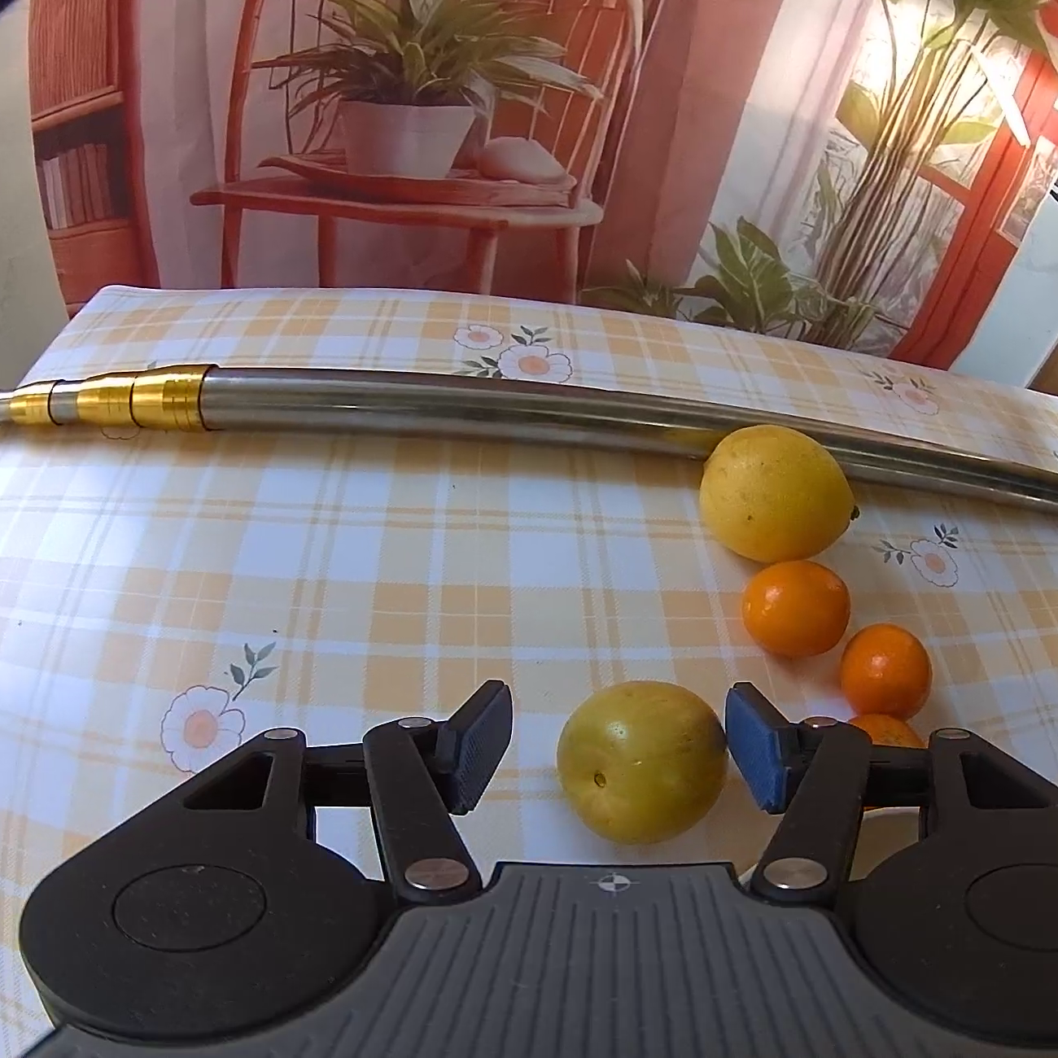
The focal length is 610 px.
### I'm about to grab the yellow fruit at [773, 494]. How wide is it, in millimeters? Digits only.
57

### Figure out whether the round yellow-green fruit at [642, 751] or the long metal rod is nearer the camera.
round yellow-green fruit

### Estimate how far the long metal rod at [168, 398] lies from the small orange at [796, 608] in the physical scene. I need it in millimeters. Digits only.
272

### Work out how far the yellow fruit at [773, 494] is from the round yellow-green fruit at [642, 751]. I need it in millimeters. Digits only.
115

